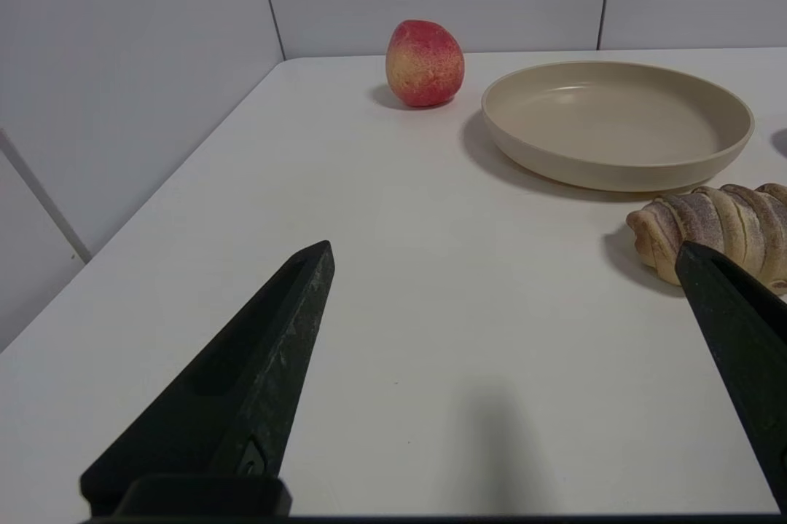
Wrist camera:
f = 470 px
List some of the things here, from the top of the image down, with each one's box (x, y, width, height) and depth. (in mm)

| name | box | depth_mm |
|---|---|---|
| red peach | [385, 20, 79, 87] | 424 |
| beige round plate | [482, 62, 271, 129] | 406 |

